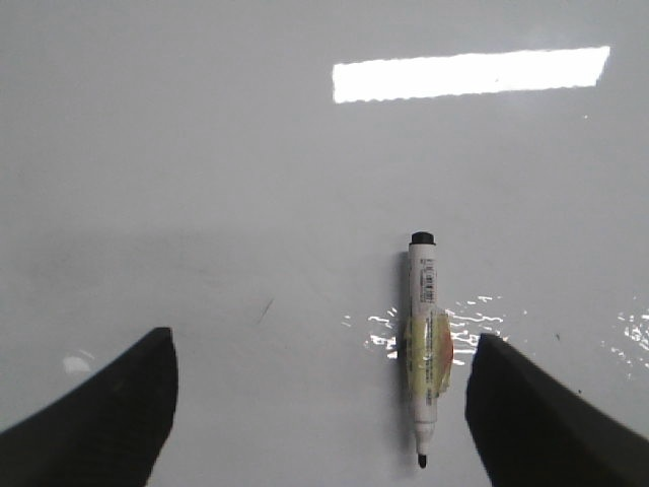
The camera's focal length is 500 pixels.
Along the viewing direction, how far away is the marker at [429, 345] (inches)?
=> 11.1 in
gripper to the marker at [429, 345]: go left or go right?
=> Right
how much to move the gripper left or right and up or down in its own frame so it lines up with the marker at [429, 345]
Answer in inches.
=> 2.4 in to the right, 3.6 in down
